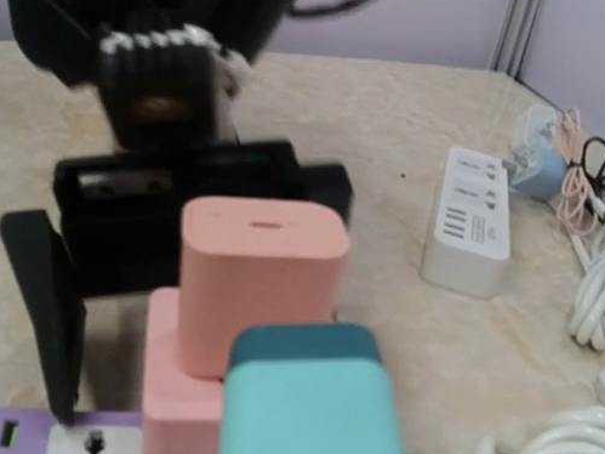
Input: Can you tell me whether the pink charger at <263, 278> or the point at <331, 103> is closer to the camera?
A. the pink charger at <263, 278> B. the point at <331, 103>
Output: A
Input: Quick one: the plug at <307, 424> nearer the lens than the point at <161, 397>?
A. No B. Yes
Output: B
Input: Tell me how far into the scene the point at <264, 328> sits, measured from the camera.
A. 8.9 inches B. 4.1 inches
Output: B
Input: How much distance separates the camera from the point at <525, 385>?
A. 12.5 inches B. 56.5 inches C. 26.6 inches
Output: A
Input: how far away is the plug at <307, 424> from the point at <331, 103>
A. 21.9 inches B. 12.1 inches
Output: A
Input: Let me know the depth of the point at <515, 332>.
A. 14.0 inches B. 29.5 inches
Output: A
